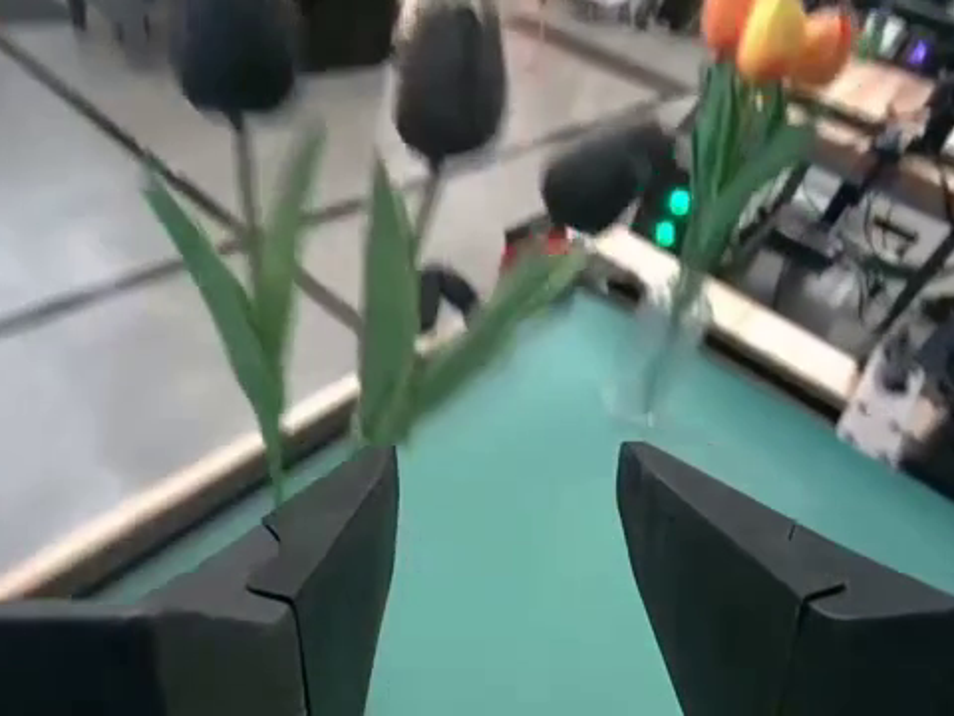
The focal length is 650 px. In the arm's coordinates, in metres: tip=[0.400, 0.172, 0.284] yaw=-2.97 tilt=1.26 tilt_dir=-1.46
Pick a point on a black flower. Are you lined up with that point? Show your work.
Black flower: pixel (450, 96)
Where the gripper would land if lowered vertically: below the image
Offset right in the image: about -0.018 m
Offset up in the image: about 0.113 m
Image right, in the arm's axes = (cos(yaw), sin(yaw)) = (cos(-2.97), sin(-2.97)) = (-0.985, -0.171)
Image up, in the arm's axes = (-sin(yaw), cos(yaw)) = (0.171, -0.985)
Move = offset right * image right + offset up * image up = -0.018 * (-0.985, -0.171) + 0.113 * (0.171, -0.985) = (0.037, -0.108) m
New position = tip + move = (0.400, 0.172) + (0.037, -0.108) = (0.437, 0.064) m
Length of the move = sqrt(0.037^2 + (-0.108)^2) = 0.114 m
Lined up (within 0.02 m)? 0.114 >= 0.02, so no
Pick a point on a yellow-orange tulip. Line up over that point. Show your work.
Yellow-orange tulip: pixel (774, 36)
Where the gripper would land if lowered vertically: below the image
Offset right in the image: about 0.157 m
Offset up in the image: about 0.309 m
Image right, in the arm's axes = (cos(yaw), sin(yaw)) = (cos(-2.97), sin(-2.97)) = (-0.985, -0.171)
Image up, in the arm's axes = (-sin(yaw), cos(yaw)) = (0.171, -0.985)
Move = offset right * image right + offset up * image up = 0.157 * (-0.985, -0.171) + 0.309 * (0.171, -0.985) = (-0.102, -0.331) m
New position = tip + move = (0.400, 0.172) + (-0.102, -0.331) = (0.298, -0.159) m
Length of the move = sqrt((-0.102)^2 + (-0.331)^2) = 0.346 m
Lined up before the move (within 0.02 m)? 0.346 >= 0.02, so no
